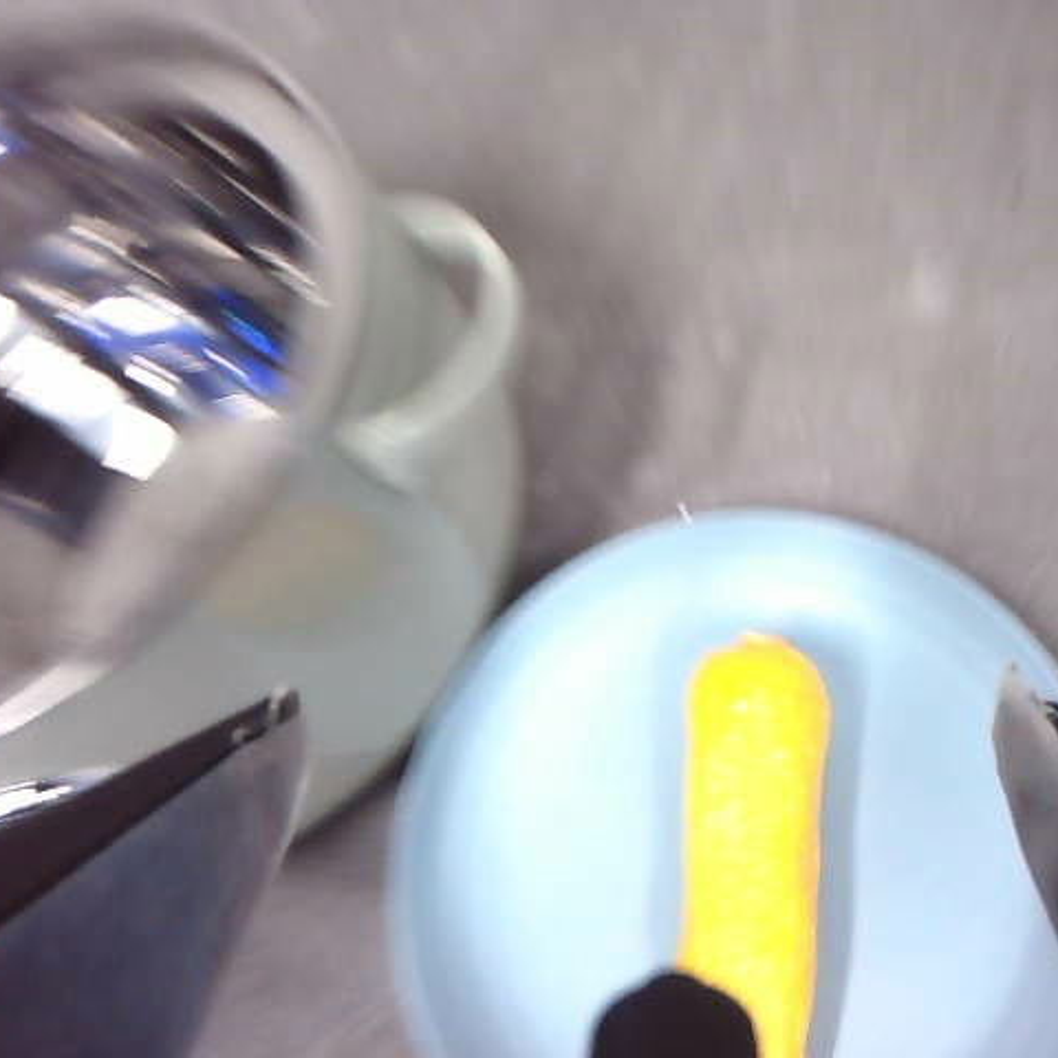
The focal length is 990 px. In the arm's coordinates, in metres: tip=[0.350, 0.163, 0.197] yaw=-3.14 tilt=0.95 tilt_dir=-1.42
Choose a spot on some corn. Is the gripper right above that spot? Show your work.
Corn: at (757, 818)
Where the gripper would land: (763, 921)
Offset right in the image ≈ 0.000 m
Offset up in the image ≈ 0.024 m
Image right, in the arm's axes = (cos(yaw), sin(yaw)) = (cos(-3.14), sin(-3.14)) = (-1.000, -0.002)
Image up, in the arm's axes = (-sin(yaw), cos(yaw)) = (0.002, -1.000)
Move = offset right × image right + offset up × image up = 0.000 × (-1.000, -0.002) + 0.024 × (0.002, -1.000) = (0.000, -0.024) m
New position = tip + move = (0.350, 0.163) + (0.000, -0.024) = (0.350, 0.139) m
Distance to move = √(0.000² + (-0.024)²) = 0.024 m
Lined up (within 0.02 m)? 0.024 ≥ 0.02, so no
